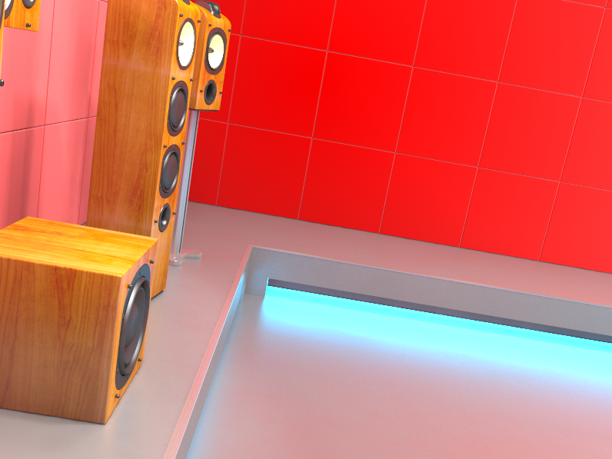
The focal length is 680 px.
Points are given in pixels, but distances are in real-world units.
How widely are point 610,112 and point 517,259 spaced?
100 centimetres

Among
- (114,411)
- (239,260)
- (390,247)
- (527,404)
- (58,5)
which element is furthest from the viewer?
(390,247)

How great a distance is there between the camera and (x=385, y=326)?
3.29m

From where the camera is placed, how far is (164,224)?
235 cm

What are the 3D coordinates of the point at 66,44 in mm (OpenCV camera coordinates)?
(-912, -702, 2624)

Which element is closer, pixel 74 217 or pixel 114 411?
pixel 114 411

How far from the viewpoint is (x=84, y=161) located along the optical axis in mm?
3076

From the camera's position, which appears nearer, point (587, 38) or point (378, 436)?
point (378, 436)

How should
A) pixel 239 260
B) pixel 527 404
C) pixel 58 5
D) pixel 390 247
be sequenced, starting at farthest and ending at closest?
pixel 390 247 > pixel 239 260 > pixel 527 404 > pixel 58 5

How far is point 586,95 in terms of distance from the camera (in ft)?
13.0

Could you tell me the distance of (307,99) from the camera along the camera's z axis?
3.98 metres

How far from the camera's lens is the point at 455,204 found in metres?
4.10

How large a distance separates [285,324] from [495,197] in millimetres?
1710

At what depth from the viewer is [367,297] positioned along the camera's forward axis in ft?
11.8

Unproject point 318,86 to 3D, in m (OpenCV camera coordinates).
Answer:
(0.07, -0.83, 3.96)

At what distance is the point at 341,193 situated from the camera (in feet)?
13.4

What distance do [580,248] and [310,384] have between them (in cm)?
237

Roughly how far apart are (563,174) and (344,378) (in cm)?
219

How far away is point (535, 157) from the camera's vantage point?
13.2 ft

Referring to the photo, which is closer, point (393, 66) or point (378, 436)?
point (378, 436)

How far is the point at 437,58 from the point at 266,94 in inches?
39.4

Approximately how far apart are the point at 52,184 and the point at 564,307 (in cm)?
246

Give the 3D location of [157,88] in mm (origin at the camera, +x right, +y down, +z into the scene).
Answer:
(-462, -442, 2147)
